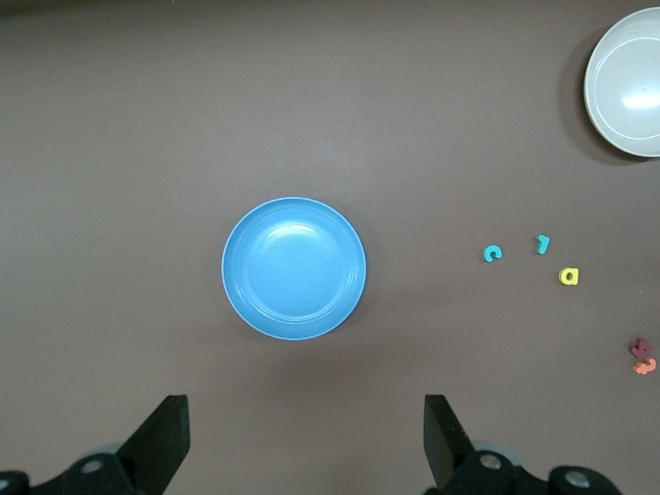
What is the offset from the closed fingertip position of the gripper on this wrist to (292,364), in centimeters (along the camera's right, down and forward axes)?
(-4.9, 10.2, 41.9)

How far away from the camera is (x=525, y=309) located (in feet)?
1.918

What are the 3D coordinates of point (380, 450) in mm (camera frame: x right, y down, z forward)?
(70, 296, 595)

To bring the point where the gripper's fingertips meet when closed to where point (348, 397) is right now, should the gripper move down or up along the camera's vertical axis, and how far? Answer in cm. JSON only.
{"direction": "down", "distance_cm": 15.2}

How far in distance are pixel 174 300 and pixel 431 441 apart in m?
0.508

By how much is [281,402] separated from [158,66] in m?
0.508

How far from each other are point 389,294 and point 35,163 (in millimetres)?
533

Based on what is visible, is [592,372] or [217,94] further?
[592,372]

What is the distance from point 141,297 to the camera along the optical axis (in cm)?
57.2

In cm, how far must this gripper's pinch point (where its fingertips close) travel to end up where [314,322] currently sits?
40.5

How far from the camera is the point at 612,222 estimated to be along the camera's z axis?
1.895 ft

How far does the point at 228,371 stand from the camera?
1.910 ft

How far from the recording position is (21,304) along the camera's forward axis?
22.42 inches

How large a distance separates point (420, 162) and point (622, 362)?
42.7 cm

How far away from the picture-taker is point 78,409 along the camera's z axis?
582 millimetres

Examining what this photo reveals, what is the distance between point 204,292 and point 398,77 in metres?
0.409

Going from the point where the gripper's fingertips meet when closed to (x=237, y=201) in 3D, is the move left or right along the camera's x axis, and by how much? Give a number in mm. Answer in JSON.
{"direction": "left", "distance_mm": 125}

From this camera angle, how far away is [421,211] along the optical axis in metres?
0.571

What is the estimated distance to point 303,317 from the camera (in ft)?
1.871

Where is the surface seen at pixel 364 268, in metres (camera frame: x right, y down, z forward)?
(0.043, 0.023, 0.550)

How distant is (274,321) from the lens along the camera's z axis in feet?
1.861

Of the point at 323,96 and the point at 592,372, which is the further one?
the point at 592,372

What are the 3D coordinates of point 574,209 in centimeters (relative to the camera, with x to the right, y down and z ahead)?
(35.1, -6.1, 57.5)

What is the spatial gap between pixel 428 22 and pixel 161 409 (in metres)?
0.592
